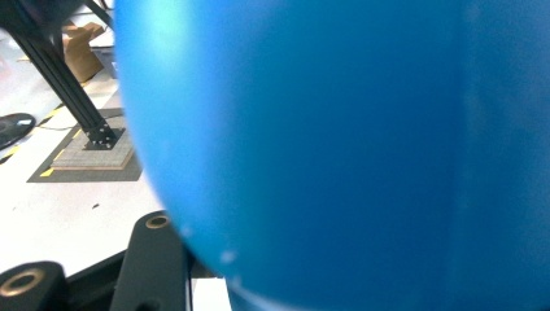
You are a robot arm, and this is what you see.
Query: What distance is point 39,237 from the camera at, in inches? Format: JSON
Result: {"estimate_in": 44.9}
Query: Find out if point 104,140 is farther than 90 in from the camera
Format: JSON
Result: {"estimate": false}
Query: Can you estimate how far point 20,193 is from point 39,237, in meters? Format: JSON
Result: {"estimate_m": 0.351}
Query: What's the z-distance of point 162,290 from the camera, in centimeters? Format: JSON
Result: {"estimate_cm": 6.2}
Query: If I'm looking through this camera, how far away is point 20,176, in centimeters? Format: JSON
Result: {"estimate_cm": 141.5}
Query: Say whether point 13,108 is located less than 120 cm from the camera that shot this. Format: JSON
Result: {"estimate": false}
